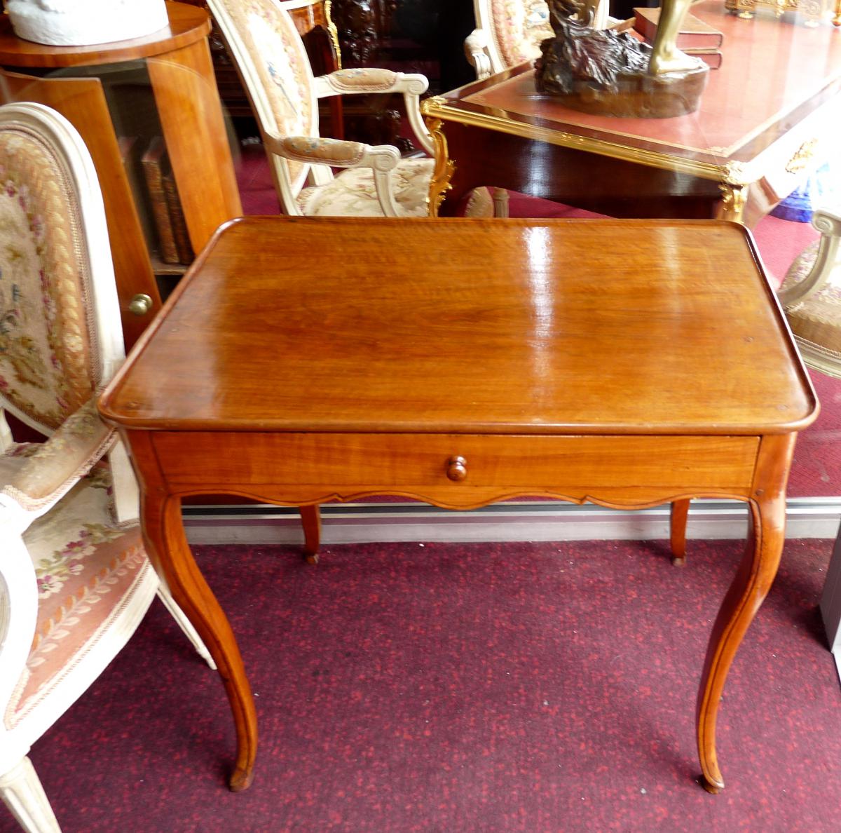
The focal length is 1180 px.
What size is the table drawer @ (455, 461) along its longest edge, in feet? roughly 2.5 ft
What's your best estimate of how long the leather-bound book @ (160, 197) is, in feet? roughly 0.7 ft
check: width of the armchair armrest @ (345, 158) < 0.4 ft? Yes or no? yes
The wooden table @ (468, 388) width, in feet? roughly 2.6 ft
